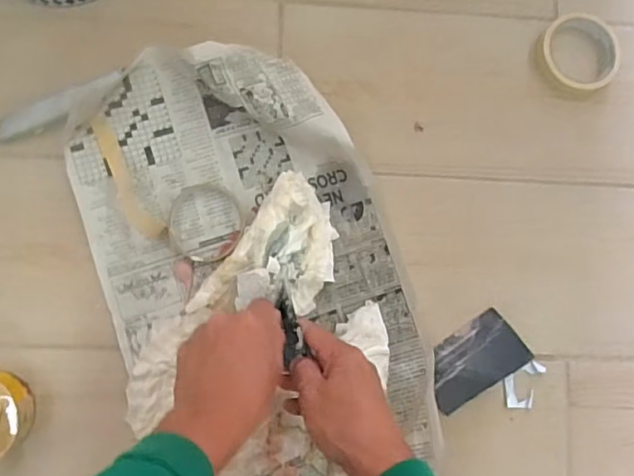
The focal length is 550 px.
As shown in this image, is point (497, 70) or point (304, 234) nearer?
point (304, 234)

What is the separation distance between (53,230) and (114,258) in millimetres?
70

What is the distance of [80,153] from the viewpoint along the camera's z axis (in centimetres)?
57.5

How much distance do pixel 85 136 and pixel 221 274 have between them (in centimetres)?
20.7

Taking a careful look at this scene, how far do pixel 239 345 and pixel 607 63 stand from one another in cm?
54.6

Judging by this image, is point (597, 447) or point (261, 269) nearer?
point (261, 269)

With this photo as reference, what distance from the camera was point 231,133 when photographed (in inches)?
23.96

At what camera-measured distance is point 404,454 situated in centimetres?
40.2

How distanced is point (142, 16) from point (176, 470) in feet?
1.62

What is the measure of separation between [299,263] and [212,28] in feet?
0.92

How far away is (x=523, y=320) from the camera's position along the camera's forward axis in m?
0.62

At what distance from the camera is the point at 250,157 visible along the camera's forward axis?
60.8 centimetres

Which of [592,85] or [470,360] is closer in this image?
[470,360]

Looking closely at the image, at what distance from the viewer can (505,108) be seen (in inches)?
25.73

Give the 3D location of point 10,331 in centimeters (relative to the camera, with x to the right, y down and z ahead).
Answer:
(-32.0, 9.7, 56.9)

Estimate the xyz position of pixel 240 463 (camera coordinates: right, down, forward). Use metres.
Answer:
(-0.078, 0.228, 0.561)

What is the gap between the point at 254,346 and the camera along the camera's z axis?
1.436ft

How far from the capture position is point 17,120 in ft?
1.89

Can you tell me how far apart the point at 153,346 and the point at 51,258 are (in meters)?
0.14

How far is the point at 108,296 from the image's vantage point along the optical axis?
1.889 ft

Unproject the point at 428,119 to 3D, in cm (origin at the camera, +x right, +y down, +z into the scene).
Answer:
(12.9, -13.7, 63.6)
